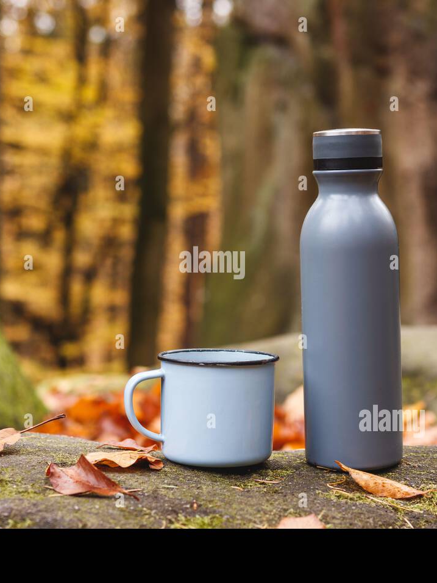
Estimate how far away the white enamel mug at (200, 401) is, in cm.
78.4
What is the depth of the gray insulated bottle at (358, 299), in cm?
80.0
